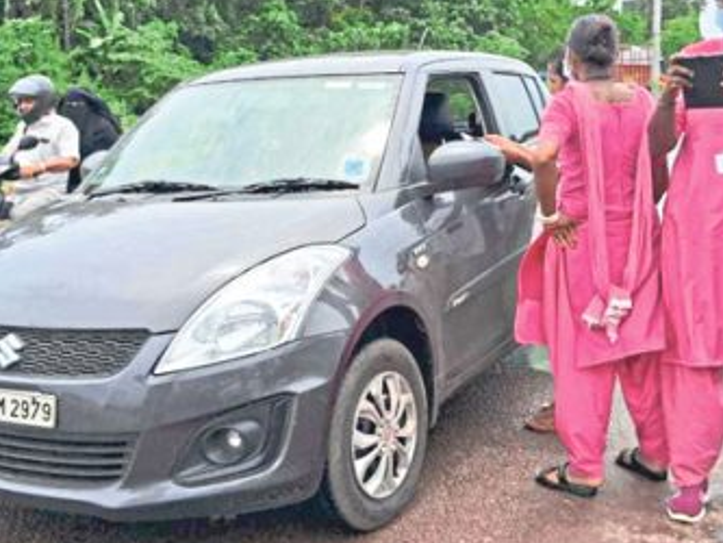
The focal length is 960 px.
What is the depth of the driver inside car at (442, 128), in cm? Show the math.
Endpoints: (428, 91), (427, 157)
Actual size ~ 29.7 cm
Apparent size = sqrt((428 - 427)**2 + (157 - 91)**2) = 66 px
Depth = focal length * actual size / apparent size = 960 * 29.7 / 66 = 432.0 cm
